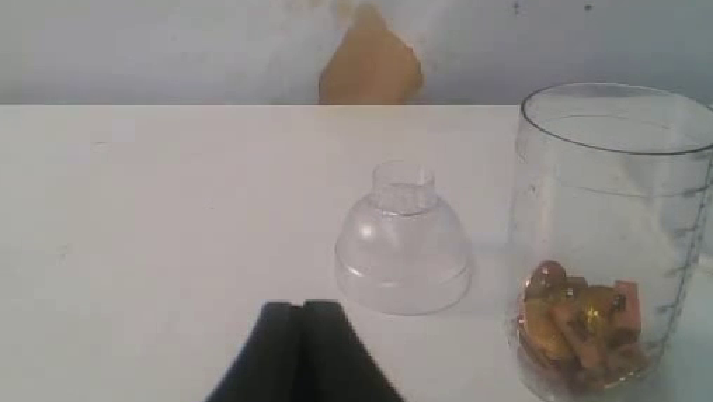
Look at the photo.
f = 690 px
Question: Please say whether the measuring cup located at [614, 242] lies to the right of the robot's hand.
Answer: yep

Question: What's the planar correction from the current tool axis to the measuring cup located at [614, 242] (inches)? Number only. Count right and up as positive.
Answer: [4.5, -1.8]

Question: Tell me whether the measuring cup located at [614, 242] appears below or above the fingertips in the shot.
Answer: above

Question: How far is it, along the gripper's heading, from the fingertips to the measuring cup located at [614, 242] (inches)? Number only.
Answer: 4.8

